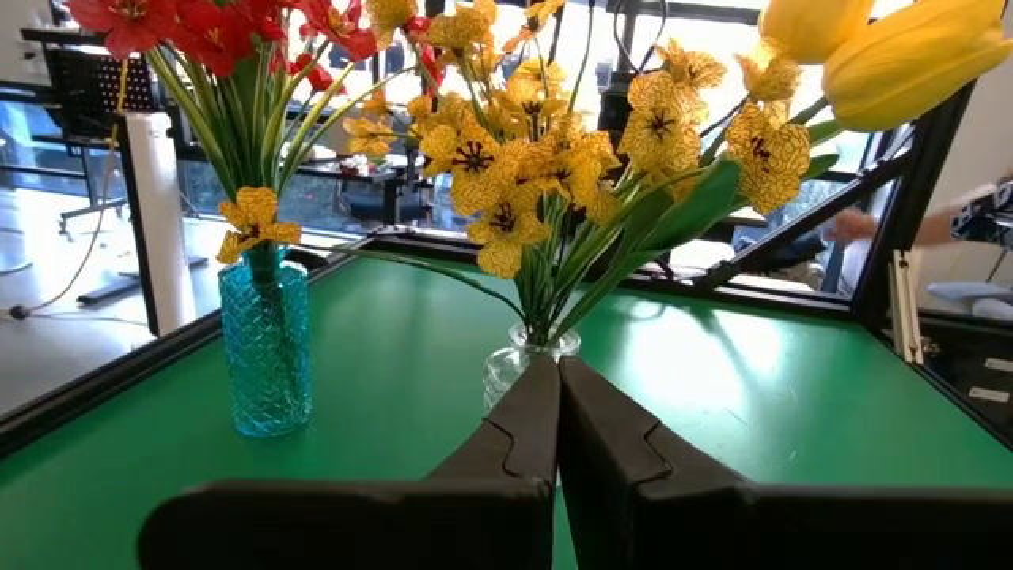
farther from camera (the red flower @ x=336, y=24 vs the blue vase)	The blue vase.
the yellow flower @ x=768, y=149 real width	2.5 centimetres.
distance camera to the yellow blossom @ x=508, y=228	18.2 centimetres.
